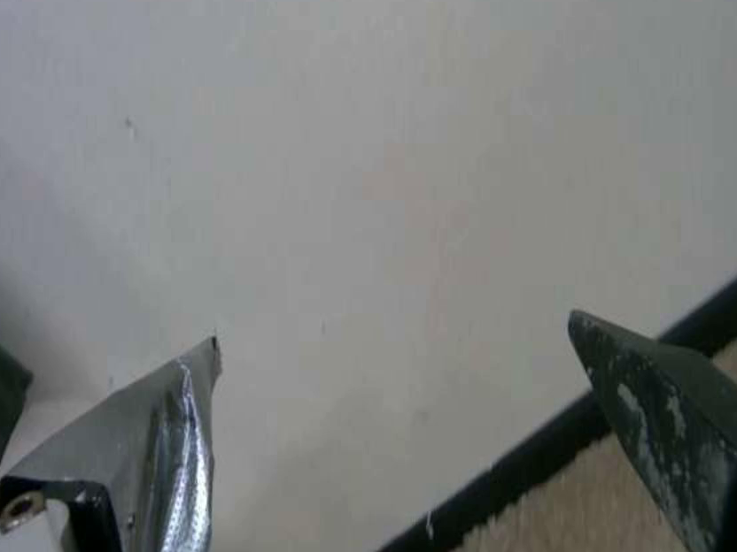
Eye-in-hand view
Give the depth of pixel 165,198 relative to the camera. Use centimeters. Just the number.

30.3

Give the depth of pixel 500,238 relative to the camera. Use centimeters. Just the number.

37.4

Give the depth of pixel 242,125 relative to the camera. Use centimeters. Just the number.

29.8

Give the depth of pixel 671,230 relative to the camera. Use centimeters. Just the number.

41.1

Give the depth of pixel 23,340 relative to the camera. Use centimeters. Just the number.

31.5

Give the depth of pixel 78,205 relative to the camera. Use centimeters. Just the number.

29.2

